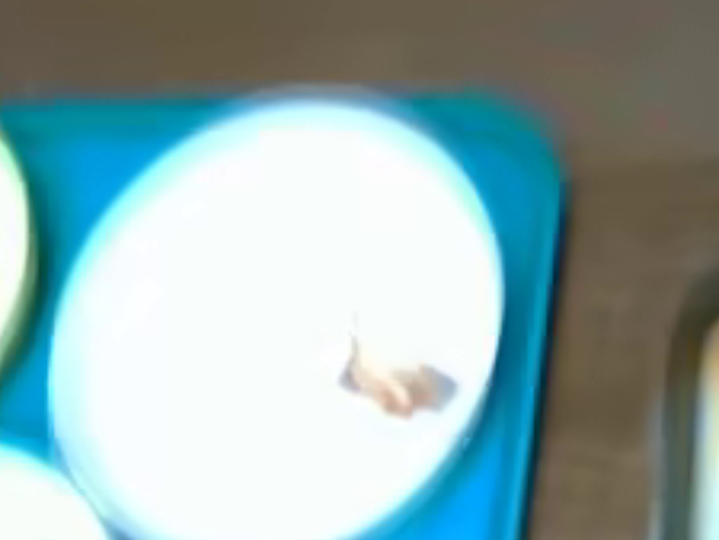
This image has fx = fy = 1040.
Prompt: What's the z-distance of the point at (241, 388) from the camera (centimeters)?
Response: 41.6 cm or so.

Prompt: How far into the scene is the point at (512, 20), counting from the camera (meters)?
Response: 0.451 m, roughly.

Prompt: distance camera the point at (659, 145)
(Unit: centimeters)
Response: Approximately 40.0 cm.

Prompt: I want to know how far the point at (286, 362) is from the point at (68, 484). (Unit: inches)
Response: roughly 3.9 in

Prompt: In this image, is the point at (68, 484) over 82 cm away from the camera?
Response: no

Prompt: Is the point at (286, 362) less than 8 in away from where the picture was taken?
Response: no

